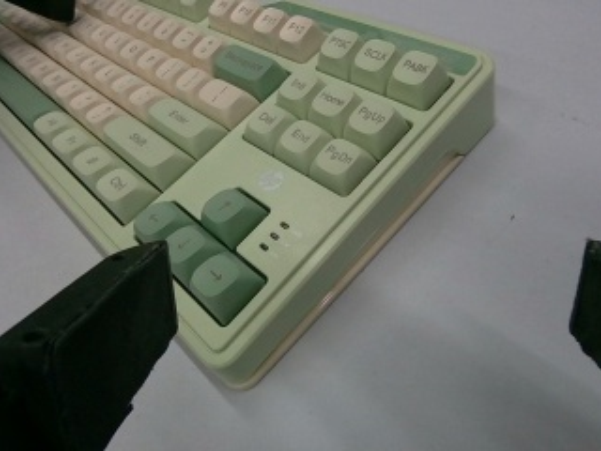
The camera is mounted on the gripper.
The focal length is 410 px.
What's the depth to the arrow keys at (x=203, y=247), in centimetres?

13.5 cm

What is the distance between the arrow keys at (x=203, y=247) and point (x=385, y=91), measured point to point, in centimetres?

8.9 cm

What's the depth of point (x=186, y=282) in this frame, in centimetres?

13.2 cm

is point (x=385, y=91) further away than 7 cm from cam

yes

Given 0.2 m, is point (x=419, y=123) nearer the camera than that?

yes

